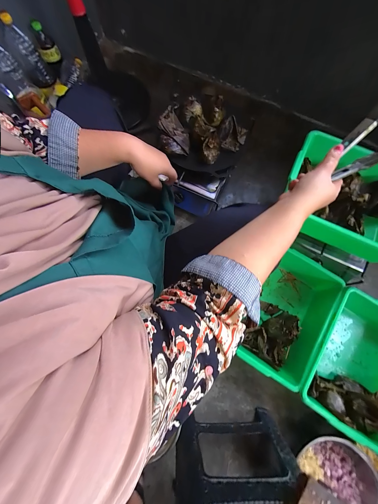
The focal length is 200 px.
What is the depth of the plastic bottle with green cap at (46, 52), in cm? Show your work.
Endpoints: (29, 22), (60, 68)
Real size ≈ 22.6 cm
Size in pixels = √((60 - 29)² + (68 - 22)²) = 55 px
Depth = focal length × real size / size in pixels = 200 × 22.6 / 55 = 82.2 cm
